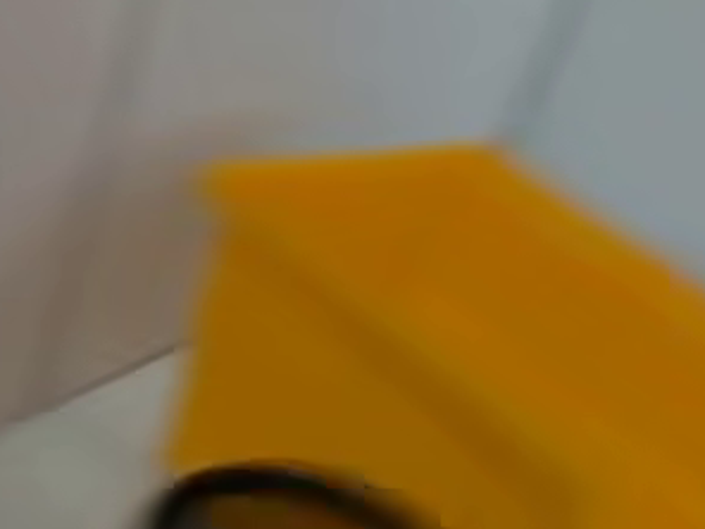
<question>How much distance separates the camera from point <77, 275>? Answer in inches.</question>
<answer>Close to 21.1 inches.</answer>
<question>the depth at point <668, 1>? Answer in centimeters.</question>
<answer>Point <668, 1> sits about 81.0 centimeters away.</answer>
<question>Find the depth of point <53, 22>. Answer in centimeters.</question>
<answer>Somewhere near 46.7 centimeters.</answer>
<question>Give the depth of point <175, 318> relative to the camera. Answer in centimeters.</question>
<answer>Somewhere near 60.8 centimeters.</answer>
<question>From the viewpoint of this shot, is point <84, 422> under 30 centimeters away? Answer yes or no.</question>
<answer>No.</answer>
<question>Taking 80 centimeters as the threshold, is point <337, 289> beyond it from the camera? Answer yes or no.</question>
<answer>No.</answer>
